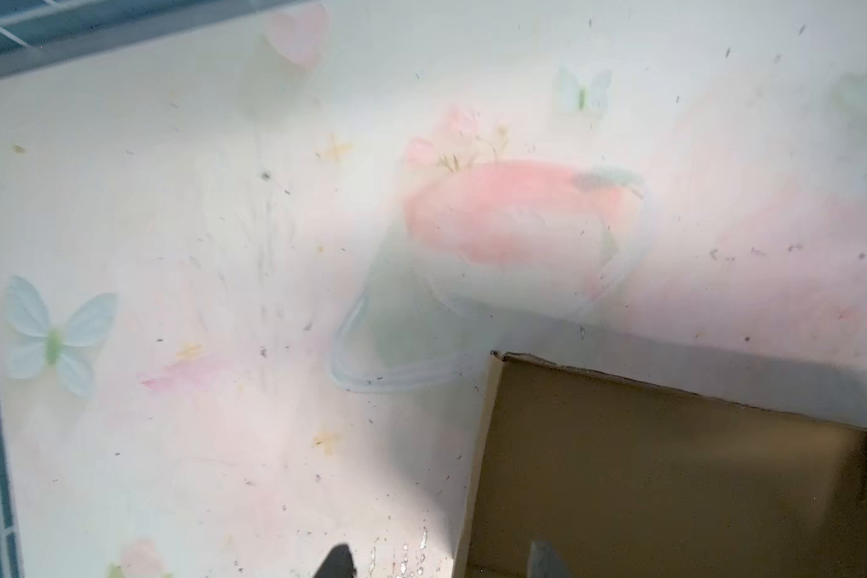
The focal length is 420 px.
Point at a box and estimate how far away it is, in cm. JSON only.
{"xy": [744, 530], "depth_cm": 30.5}
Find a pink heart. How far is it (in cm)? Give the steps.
Location: (297, 34)
Edges: (266, 23), (326, 39)
Size in pixels = √((326 − 266)² + (39 − 23)²) = 62 px
Actual size ≈ 5.3 cm
Depth = focal length × actual size ÷ size in pixels = 420 × 5.3 ÷ 62 = 35.9 cm
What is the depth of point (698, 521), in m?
0.31
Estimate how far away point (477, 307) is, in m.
0.33
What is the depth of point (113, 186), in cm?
36.2
